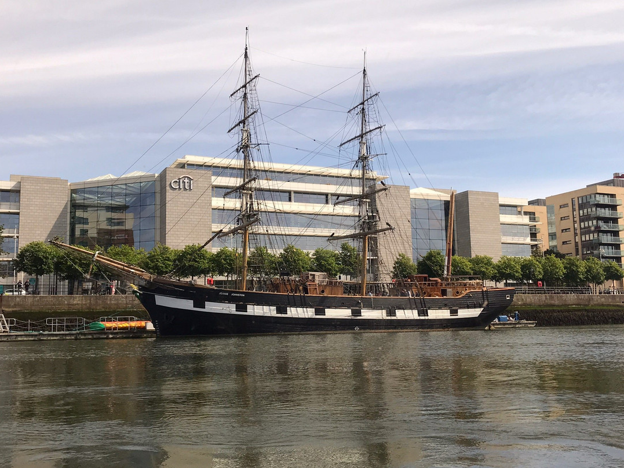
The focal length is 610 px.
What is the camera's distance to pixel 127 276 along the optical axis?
48.3 metres

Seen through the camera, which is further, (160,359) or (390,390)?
(160,359)

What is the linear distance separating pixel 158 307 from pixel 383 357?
22460 mm

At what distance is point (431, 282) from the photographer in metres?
60.8

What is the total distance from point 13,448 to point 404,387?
12076 millimetres

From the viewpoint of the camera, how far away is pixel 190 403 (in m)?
17.6

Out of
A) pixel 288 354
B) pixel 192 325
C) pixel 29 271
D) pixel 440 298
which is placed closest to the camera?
pixel 288 354

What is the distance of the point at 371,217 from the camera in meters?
64.9

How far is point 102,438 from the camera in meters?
13.3

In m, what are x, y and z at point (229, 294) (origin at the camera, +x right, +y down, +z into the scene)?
(-6.47, 4.77, 48.00)

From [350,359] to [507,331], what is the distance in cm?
3496

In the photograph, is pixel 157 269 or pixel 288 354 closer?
pixel 288 354

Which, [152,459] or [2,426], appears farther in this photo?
[2,426]

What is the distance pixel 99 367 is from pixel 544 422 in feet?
64.7

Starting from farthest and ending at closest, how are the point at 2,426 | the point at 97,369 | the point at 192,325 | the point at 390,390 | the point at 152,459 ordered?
the point at 192,325, the point at 97,369, the point at 390,390, the point at 2,426, the point at 152,459

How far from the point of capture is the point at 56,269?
69.4 m

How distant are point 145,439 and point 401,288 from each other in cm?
4795

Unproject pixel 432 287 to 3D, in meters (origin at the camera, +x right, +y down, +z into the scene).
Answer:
(11.94, 5.32, 60.47)

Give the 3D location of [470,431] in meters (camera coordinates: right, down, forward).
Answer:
(3.53, 4.39, 13.58)

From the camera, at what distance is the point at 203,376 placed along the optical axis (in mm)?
23654

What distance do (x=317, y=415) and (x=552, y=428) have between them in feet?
18.4

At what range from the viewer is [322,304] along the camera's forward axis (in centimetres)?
5250

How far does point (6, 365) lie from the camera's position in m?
28.3
